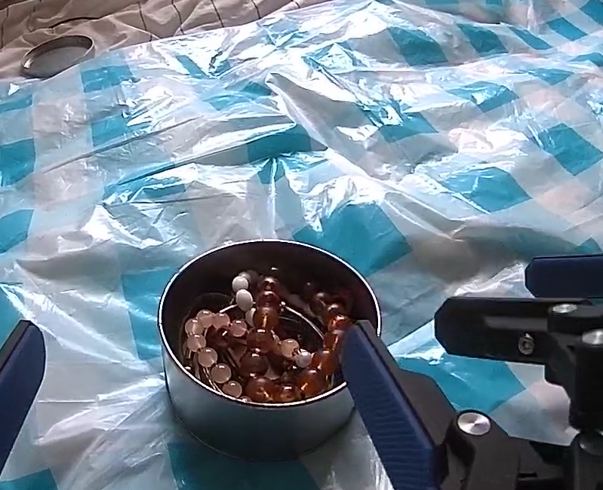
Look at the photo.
[request] Which one is deeper in the image, the round metal tin at column 265, row 411 or point column 281, row 163? Reply in plain English.
[reply] Point column 281, row 163 is the more distant one.
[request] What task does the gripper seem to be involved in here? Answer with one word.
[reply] Grasping
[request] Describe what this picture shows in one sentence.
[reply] Dark blue gripper fingers are positioned around an open round metal tin of beaded jewellery on a shiny blue-and-white checked plastic sheet.
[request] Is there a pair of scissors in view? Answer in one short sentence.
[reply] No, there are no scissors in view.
[request] Is point column 447, row 427 nearer the camera than the blue-and-white checked plastic sheet at column 118, row 166 is?
[reply] Yep
